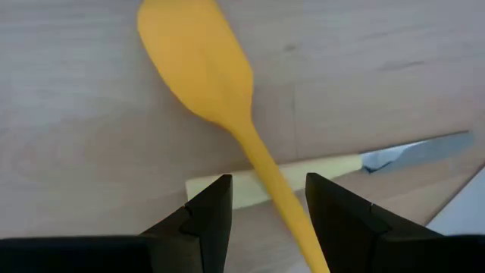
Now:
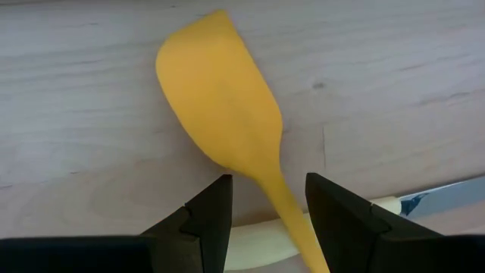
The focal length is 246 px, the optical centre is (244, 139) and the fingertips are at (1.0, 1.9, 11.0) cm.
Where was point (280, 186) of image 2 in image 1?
[253, 138]
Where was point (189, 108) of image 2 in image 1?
[171, 67]
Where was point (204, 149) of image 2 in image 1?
[185, 103]
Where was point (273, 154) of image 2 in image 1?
[246, 108]
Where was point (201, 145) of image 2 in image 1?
[183, 100]
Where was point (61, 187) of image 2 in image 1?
[53, 134]
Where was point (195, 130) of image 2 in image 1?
[176, 87]
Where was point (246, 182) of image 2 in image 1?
[221, 132]
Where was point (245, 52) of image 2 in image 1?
[221, 18]
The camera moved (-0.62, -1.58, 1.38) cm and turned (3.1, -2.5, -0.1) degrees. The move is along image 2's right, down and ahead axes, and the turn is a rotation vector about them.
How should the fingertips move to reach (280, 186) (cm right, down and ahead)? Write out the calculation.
Match in image 1: (253, 138)
Lens distortion: small
With the camera's turn undone = (253, 138) rotated by (-3.1, 2.5, 0.1) degrees = (264, 151)
Disparity in y = 151 - 186 = -35 px
Pixels from centre = 151 - 139 = 12 px
Depth = (focal length * move down - pixels from centre * move ahead) / disparity = (246 * (-1.58) - 12 * 1.38) / (-35) = (-388.68 - 16.56) / (-35) = -405.24 / (-35) = 11.6 cm
Right of the camera = (x - centre x) * depth / focal length = (280 - 244) * 11.6 / 246 = 1.7 cm
Down from the camera = (y - centre y) * depth / focal length = (186 - 139) * 11.6 / 246 = 2.2 cm
From the fingertips = (right, down, depth) - fingertips = (1.7, 2.2, 11.6) - (1.0, 1.9, 11.0) = (0.7, 0.3, 0.6) cm
Would closing now pinch that exact spot? maybe
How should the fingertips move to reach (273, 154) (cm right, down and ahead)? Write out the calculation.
Match in image 1: (246, 108)
Lens distortion: small
With the camera's turn undone = (246, 108) rotated by (-3.1, 2.5, 0.1) degrees = (257, 121)
Disparity in y = 121 - 154 = -33 px
Pixels from centre = 121 - 139 = -18 px
Depth = (focal length * move down - pixels from centre * move ahead) / disparity = (246 * (-1.58) - (-18) * 1.38) / (-33) = (-388.68 - (-24.84)) / (-33) = -363.84 / (-33) = 11.0 cm
Right of the camera = (x - centre x) * depth / focal length = (273 - 244) * 11.0 / 246 = 1.3 cm
Down from the camera = (y - centre y) * depth / focal length = (154 - 139) * 11.0 / 246 = 0.7 cm
From the fingertips = (right, down, depth) - fingertips = (1.3, 0.7, 11.0) - (1.0, 1.9, 11.0) = (0.3, -1.2, 0.0) cm
Would closing now pinch that exact spot? maybe
